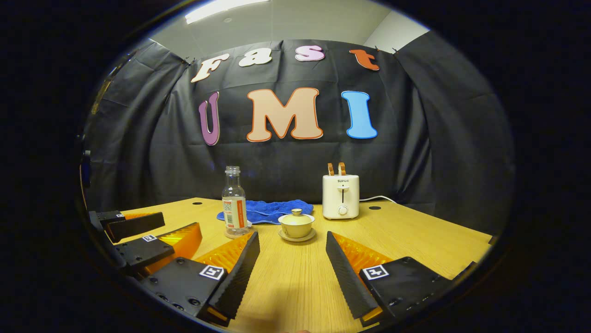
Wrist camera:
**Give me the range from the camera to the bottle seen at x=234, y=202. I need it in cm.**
33 cm

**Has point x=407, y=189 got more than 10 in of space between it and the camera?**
Yep

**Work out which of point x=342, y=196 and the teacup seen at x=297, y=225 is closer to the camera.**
The teacup seen at x=297, y=225

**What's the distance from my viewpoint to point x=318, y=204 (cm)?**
73 cm

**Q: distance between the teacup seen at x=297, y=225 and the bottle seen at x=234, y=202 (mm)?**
163 mm

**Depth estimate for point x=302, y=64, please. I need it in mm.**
650 mm

